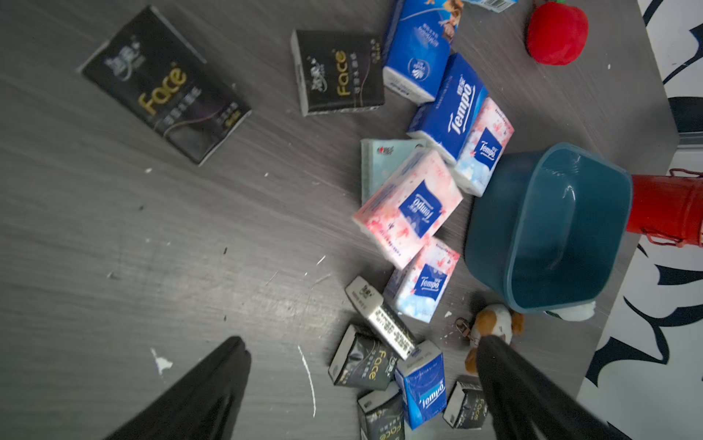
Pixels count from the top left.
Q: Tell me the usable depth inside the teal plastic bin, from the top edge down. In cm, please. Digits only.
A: 6.1
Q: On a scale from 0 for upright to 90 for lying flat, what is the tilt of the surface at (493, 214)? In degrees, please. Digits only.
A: 8
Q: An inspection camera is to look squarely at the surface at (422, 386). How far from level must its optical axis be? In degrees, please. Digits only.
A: 86
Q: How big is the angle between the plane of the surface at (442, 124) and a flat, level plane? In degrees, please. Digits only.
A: 6
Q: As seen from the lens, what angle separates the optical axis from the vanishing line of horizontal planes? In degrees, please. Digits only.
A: 62
